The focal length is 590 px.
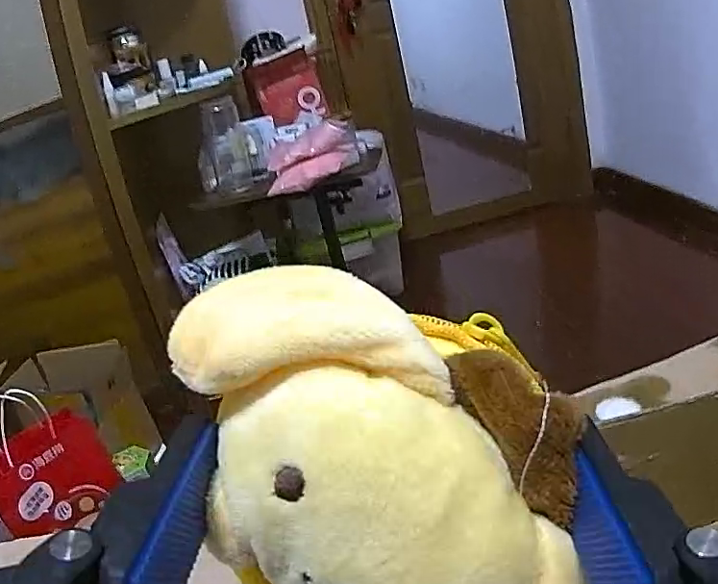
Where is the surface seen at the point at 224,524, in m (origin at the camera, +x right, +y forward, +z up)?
(-0.025, 0.103, -0.043)

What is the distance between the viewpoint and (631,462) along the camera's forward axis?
284 mm

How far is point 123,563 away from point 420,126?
2.033 meters

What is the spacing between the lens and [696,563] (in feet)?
0.222

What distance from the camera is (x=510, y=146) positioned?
2076 mm

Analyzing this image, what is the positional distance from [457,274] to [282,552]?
1744 millimetres

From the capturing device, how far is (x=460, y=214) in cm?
211.3

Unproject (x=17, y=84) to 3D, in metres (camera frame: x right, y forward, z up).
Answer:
(-0.737, 1.063, 0.435)

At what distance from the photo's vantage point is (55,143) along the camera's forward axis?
3.956 feet

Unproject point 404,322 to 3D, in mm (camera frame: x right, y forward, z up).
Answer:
(8, 111, -6)

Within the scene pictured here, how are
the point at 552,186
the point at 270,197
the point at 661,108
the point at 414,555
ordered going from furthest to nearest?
1. the point at 552,186
2. the point at 661,108
3. the point at 270,197
4. the point at 414,555

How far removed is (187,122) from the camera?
4.462ft

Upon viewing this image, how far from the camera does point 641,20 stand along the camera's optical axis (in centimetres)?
159.9

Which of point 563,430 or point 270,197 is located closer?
point 563,430

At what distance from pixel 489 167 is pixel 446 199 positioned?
0.199 metres

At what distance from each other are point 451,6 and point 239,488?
2.034 metres

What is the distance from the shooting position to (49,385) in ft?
3.985

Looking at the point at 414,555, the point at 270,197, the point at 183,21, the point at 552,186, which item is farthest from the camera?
the point at 552,186

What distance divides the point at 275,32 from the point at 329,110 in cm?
28.4

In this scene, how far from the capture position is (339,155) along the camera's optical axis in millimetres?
1113

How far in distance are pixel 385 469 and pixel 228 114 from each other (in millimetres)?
1193

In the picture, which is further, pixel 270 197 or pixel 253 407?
pixel 270 197

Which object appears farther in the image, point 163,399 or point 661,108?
point 661,108
